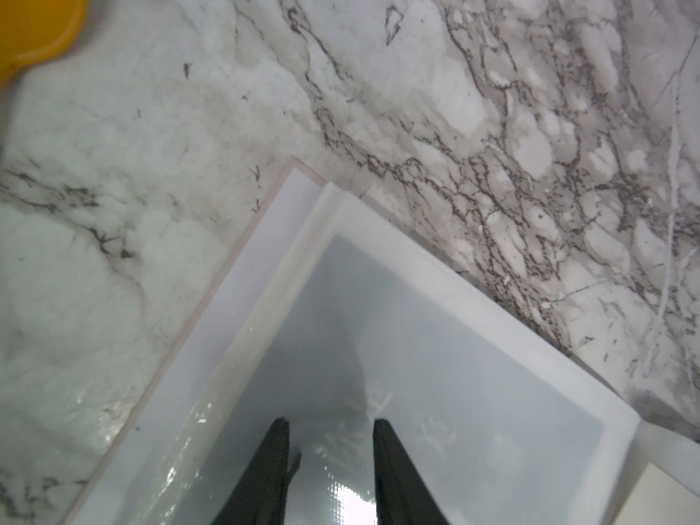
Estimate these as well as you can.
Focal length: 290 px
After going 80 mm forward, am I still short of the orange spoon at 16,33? nope
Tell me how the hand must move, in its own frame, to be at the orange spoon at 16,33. left 3.4 in, then up 4.2 in, then forward 1.6 in
